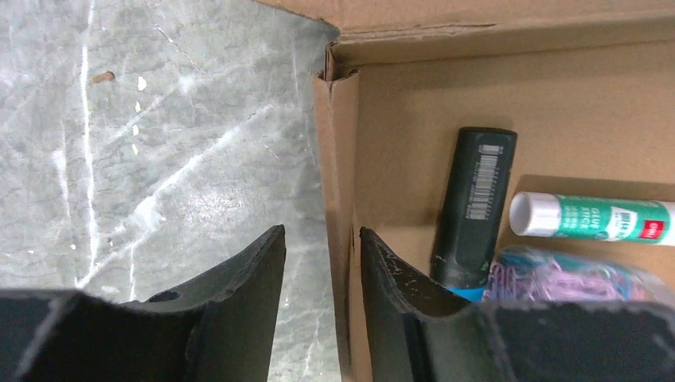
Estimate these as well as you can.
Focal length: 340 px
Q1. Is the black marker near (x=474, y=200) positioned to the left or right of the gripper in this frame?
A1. Right.

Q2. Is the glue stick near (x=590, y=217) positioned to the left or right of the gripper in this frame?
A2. Right.

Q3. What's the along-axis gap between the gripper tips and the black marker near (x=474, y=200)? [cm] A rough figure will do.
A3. Approx. 1 cm.

